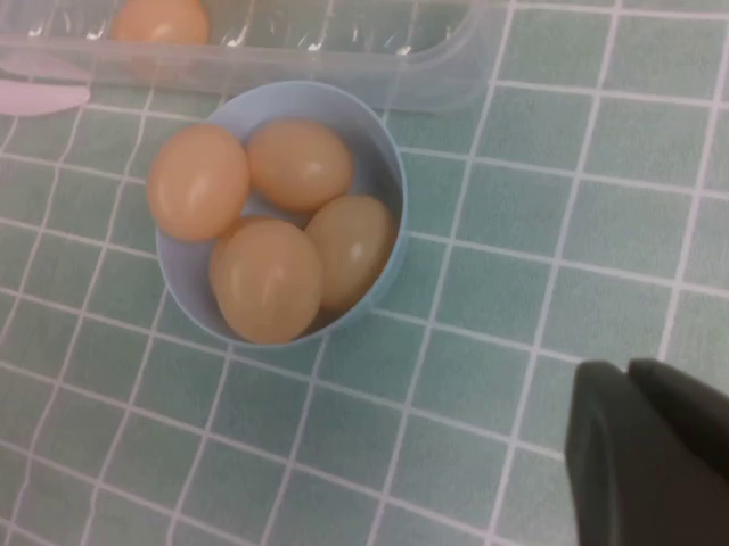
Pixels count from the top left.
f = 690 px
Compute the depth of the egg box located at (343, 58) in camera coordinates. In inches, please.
The camera is 11.6 in from the egg box located at (343, 58).

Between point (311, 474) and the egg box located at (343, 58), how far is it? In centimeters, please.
About 18.7 cm apart.

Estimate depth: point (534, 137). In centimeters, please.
Roughly 31.5 cm.

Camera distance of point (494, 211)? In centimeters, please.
Close to 31.4 cm.

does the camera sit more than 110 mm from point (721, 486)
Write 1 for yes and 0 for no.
0

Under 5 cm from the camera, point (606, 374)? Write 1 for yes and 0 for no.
0

